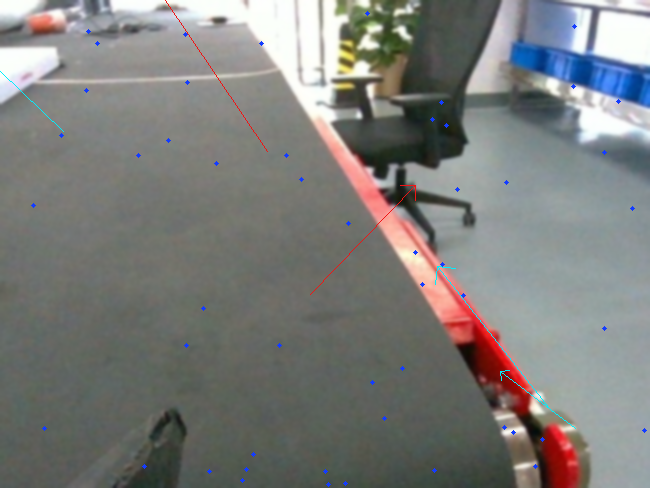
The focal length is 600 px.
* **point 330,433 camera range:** 0.405m
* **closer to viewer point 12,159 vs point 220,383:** point 220,383
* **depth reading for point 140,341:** 0.510m
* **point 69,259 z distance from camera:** 0.655m
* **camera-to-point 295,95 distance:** 1.334m
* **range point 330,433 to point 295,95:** 1.034m
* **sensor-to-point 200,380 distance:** 0.461m
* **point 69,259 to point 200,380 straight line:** 0.275m
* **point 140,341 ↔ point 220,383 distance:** 0.095m
